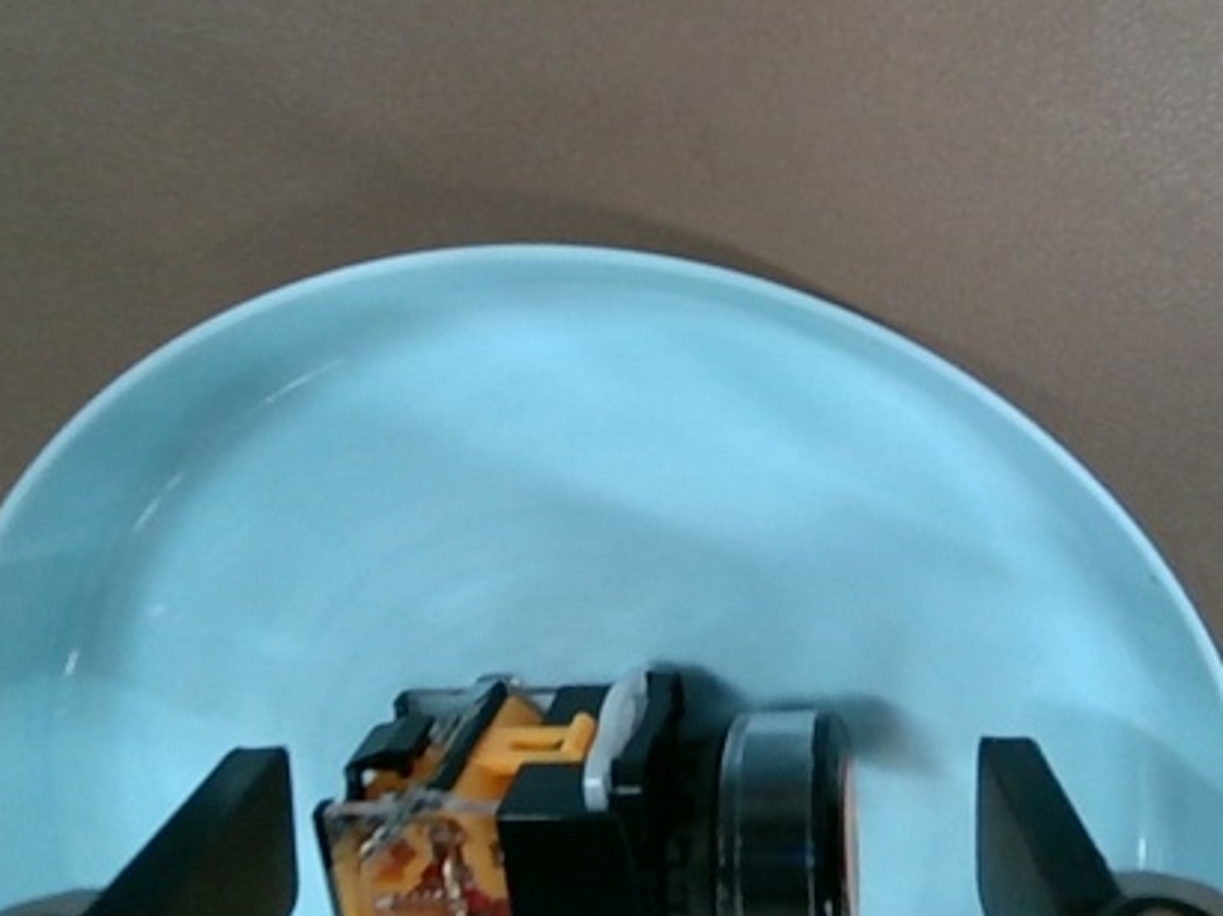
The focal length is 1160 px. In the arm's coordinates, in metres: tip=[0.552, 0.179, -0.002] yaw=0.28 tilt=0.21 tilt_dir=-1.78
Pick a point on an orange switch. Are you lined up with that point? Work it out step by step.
Orange switch: at (601, 839)
Going straight down, the gripper lands at: (643, 763)
Error right in the picture ≈ -0.002 m
Error up in the picture ≈ 0.006 m, after correcting for the viewing angle (in raw pixels, the point is below the landing spot)
Picture right, in the arm's axes = (cos(yaw), sin(yaw)) = (cos(0.28), sin(0.28)) = (0.961, 0.276)
Picture up, in the arm's axes = (-sin(yaw), cos(yaw)) = (-0.276, 0.961)
Move = error right × picture right + error up × picture up = -0.002 × (0.961, 0.276) + 0.006 × (-0.276, 0.961) = (-0.004, 0.005) m
Goal = tip + move = (0.552, 0.179) + (-0.004, 0.005) = (0.548, 0.184) m
Length of the move = √((-0.004)² + 0.005²) = 0.006 m
Lined up (within 0.02 m)? 0.006 < 0.02, so yes
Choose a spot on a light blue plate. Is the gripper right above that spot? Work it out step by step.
Light blue plate: at (648, 463)
Going straight down, the gripper lands at: (643, 763)
Error right in the picture ≈ 0.002 m
Error up in the picture ≈ 0.044 m
Picture right, in the arm's axes = (cos(yaw), sin(yaw)) = (cos(0.28), sin(0.28)) = (0.961, 0.276)
Picture up, in the arm's axes = (-sin(yaw), cos(yaw)) = (-0.276, 0.961)
Move = error right × picture right + error up × picture up = 0.002 × (0.961, 0.276) + 0.044 × (-0.276, 0.961) = (-0.010, 0.043) m
Goal = tip + move = (0.552, 0.179) + (-0.010, 0.043) = (0.542, 0.222) m
Length of the move = √((-0.010)² + 0.043²) = 0.044 m
Lined up (within 0.02 m)? 0.044 ≥ 0.02, so no
